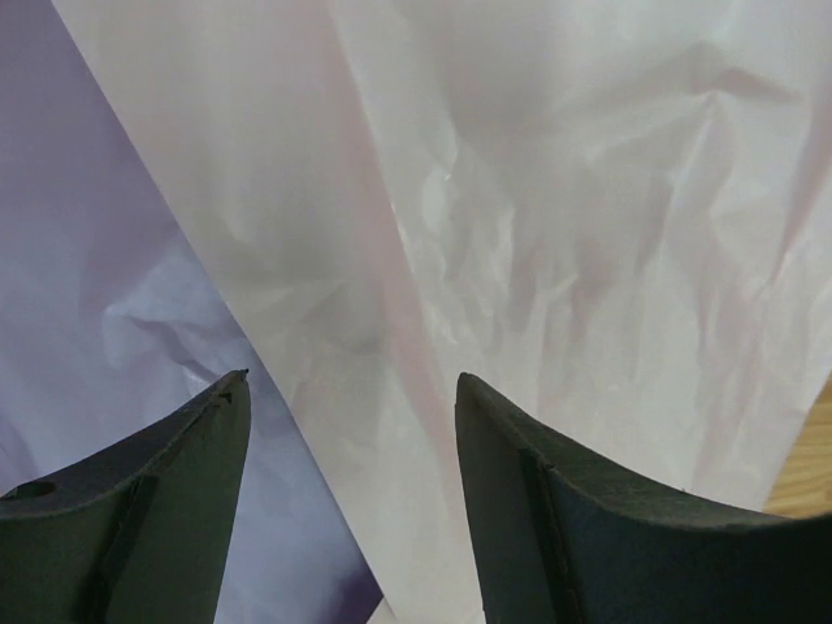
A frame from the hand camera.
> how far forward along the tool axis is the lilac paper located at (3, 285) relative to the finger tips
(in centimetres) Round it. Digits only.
7
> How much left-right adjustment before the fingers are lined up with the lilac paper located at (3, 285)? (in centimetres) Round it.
14 left
